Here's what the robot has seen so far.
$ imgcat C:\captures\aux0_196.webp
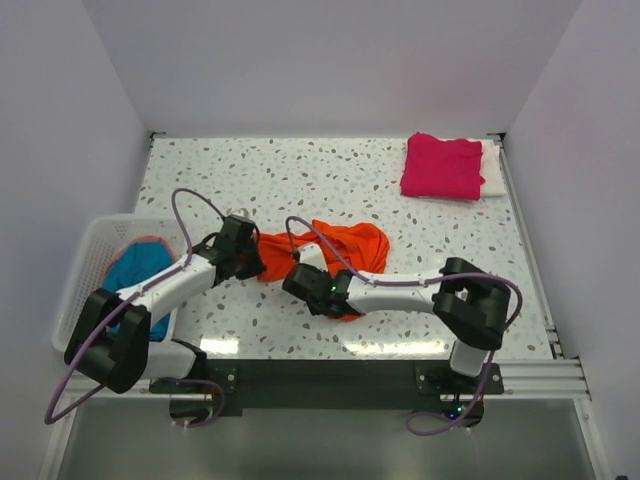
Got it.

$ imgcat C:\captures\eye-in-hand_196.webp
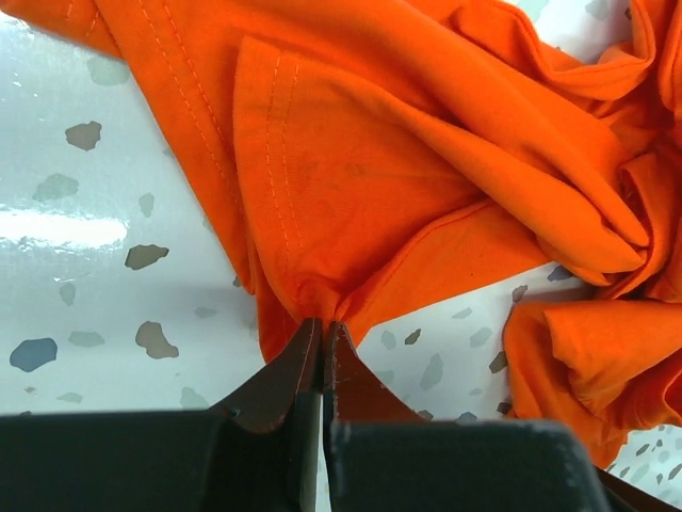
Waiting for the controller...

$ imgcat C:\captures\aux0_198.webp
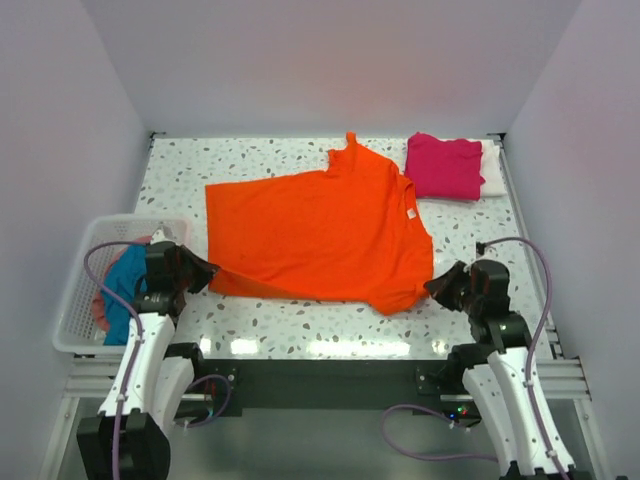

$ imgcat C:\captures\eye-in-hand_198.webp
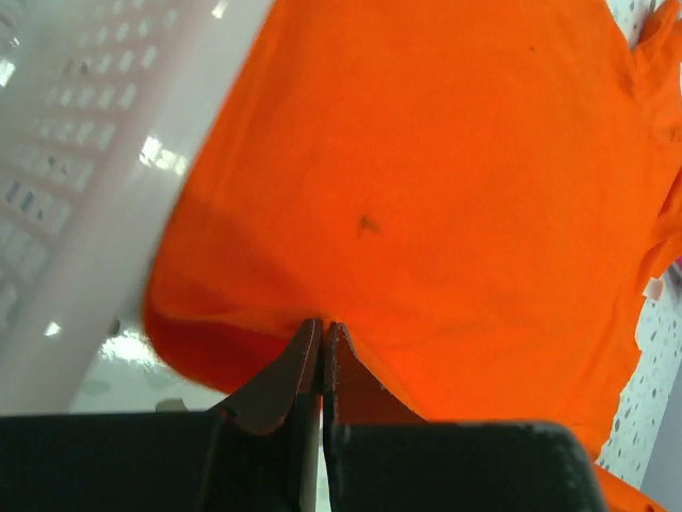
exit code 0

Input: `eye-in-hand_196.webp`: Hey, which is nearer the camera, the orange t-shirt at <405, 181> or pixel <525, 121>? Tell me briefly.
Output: That would be pixel <525, 121>.
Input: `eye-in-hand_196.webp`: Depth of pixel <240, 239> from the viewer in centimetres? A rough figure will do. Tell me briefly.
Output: That's 16 cm.
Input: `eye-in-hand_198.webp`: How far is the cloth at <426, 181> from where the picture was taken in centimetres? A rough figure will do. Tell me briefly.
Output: Depth: 26 cm.
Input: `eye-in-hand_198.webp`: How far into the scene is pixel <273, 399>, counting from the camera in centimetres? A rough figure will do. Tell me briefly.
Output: Close to 8 cm.
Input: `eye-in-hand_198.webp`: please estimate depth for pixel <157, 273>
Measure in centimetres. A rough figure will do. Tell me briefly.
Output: Looks like 18 cm.
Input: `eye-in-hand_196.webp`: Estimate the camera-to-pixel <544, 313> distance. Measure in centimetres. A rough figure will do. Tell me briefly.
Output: I'd say 21 cm.
